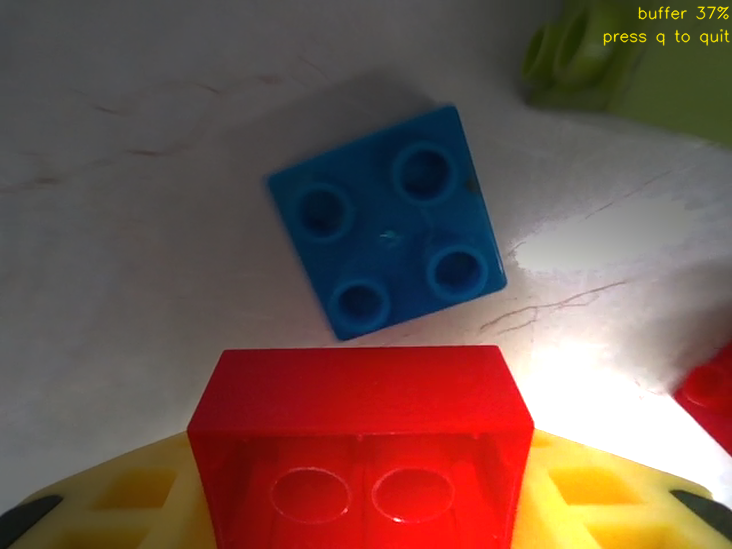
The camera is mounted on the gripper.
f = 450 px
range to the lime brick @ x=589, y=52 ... 5 cm.
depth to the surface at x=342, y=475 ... 7 cm.
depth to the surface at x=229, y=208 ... 9 cm.
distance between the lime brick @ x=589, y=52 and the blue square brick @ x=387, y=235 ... 4 cm.
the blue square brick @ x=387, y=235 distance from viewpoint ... 7 cm.
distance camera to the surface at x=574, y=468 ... 7 cm.
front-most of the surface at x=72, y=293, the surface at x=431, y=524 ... The surface at x=431, y=524.
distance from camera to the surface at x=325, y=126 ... 8 cm.
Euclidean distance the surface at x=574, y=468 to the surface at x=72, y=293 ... 10 cm.
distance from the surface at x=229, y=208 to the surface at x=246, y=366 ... 3 cm.
